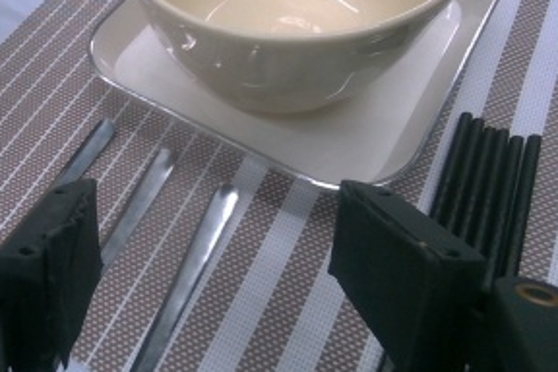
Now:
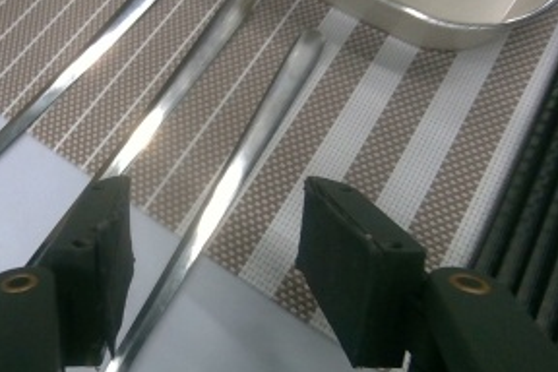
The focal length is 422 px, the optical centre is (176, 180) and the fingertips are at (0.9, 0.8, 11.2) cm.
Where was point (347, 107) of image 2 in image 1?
[260, 254]
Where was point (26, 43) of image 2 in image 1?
out of view
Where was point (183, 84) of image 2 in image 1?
[119, 238]
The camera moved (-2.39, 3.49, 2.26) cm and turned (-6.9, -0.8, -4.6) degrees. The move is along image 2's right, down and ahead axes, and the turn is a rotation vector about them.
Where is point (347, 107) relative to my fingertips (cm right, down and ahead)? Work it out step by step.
Match in image 1: (260, 254)
Lens distortion: small
With the camera's turn undone = (260, 254) rotated by (6.9, 0.8, 4.6) degrees = (261, 209)
Shift in y = 209 - 107 = 102 px
Pixels from centre = 209 - 180 = 29 px
Depth = (focal length × move down - pixels from centre × move ahead) / shift = (422 × 3.49 - 29 × 2.26) / 102 = (1472.78 - 65.54) / 102 = 1407.24 / 102 = 13.8 cm
Right of the camera = (x - centre x) × depth / focal length = (347 - 176) × 13.8 / 422 = 5.6 cm
Down from the camera = (y - centre y) × depth / focal length = (107 - 180) × 13.8 / 422 = -2.4 cm
Offset = (right, down, depth) - fingertips = (5.6, -2.4, 13.8) - (0.9, 0.8, 11.2) = (4.7, -3.2, 2.6) cm
Between the fingers? no
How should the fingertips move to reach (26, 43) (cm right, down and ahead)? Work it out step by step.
Match in image 1: out of view, so can't triangulate
Depth ≈ 16.1 cm
Right of the camera = (x - centre x) × depth / focal length = (26 - 176) × 16.1 / 422 = -5.7 cm
Down from the camera = (y - centre y) × depth / focal length = (43 - 180) × 16.1 / 422 = -5.2 cm
Offset = (right, down, depth) - fingertips = (-5.7, -5.2, 16.1) - (0.9, 0.8, 11.2) = (-6.6, -6.0, 4.9) cm
Between the fingers? no
